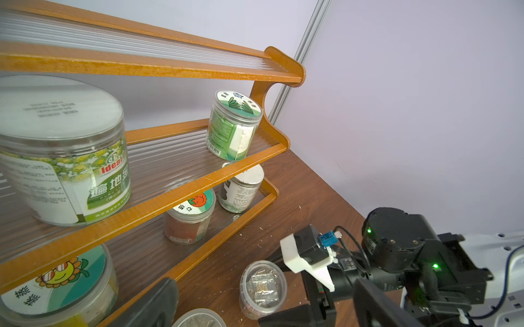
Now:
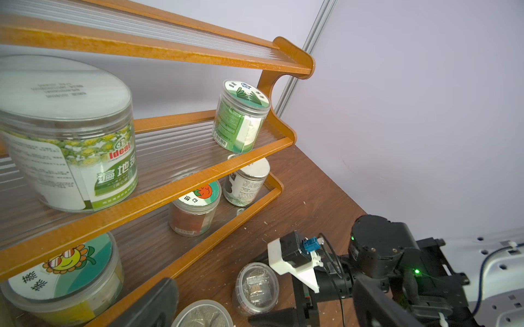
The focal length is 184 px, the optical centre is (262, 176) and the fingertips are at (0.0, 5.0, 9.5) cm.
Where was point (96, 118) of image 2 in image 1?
[87, 136]
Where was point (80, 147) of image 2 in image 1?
[72, 163]
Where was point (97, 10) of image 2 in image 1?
[88, 29]
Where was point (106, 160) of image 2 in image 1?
[98, 175]
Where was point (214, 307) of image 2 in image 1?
[209, 316]
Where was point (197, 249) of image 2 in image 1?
[193, 257]
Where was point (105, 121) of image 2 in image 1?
[97, 137]
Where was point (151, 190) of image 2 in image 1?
[144, 201]
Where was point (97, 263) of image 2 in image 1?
[91, 275]
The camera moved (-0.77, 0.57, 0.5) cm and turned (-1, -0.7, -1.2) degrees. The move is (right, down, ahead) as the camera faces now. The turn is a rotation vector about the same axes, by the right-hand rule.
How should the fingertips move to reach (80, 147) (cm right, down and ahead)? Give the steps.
Match in image 1: (72, 163)
Lens distortion: small
Corrected for the turn = (72, 163) rotated by (1, 0.7, 1.2) degrees = (77, 156)
Disparity in y = 156 - 147 = 9 px, too small to triangulate
Depth ≈ 13.8 cm
Right of the camera = (x - centre x) · depth / focal length = (80 - 262) · 13.8 / 184 = -13.7 cm
Down from the camera = (y - centre y) · depth / focal length = (147 - 176) · 13.8 / 184 = -2.2 cm
From the fingertips = (right, down, depth) - fingertips = (-13.7, -2.2, 13.8) - (0.0, 5.0, 9.5) = (-13.7, -7.2, 4.3) cm
Between the fingers? no
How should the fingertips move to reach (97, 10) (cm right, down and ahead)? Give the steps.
Match in image 1: (88, 29)
Lens distortion: small, but non-square pixels can throw off triangulation
Depth ≈ 15.9 cm
Right of the camera ≈ -14.2 cm
Down from the camera ≈ -13.5 cm
From the fingertips = (right, down, depth) - fingertips = (-14.2, -13.5, 15.9) - (0.0, 5.0, 9.5) = (-14.2, -18.5, 6.4) cm
Between the fingers? no
